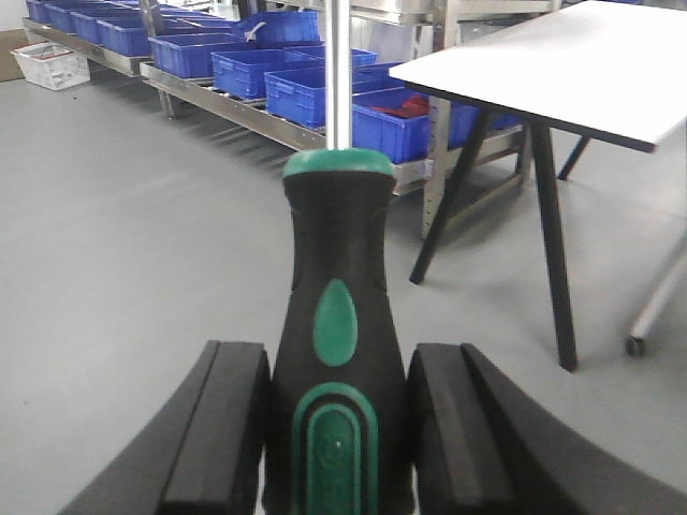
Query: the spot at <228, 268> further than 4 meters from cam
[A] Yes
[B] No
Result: B
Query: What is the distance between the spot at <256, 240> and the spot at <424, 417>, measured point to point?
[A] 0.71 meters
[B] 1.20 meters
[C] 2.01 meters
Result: C
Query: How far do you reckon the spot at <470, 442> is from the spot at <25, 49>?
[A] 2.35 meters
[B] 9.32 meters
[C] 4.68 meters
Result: C
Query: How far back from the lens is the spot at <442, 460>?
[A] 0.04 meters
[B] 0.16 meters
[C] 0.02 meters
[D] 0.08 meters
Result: D
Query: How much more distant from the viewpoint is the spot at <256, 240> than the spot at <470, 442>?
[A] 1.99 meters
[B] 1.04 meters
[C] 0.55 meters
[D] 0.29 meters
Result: A
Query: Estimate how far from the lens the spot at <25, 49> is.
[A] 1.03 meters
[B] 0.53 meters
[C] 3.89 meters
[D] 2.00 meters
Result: C
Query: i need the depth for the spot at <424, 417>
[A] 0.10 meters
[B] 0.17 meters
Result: A
